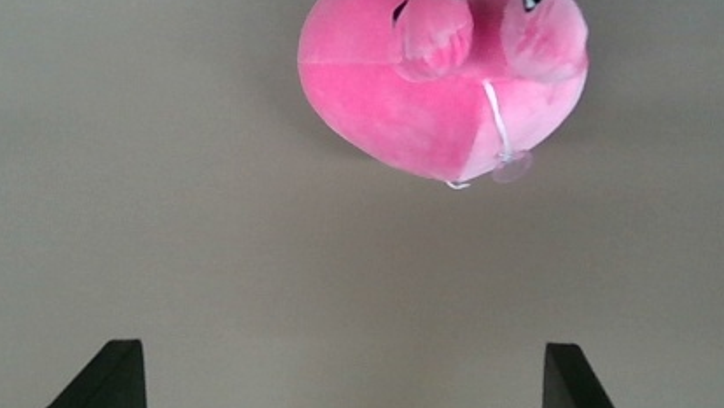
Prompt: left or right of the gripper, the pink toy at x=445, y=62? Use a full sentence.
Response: To line up with the pink toy at x=445, y=62, the gripper must shift right.

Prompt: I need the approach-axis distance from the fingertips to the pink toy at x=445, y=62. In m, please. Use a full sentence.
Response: Depth-wise, along the approach, the pink toy at x=445, y=62 lies in front of the fingers by 0.178 meters.

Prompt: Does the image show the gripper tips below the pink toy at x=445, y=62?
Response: Yes.

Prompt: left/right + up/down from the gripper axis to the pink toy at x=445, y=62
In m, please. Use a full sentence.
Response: The in-plane displacement from the gripper axis to the pink toy at x=445, y=62 amounts to 0.039 meters to the right and 0.079 meters up.

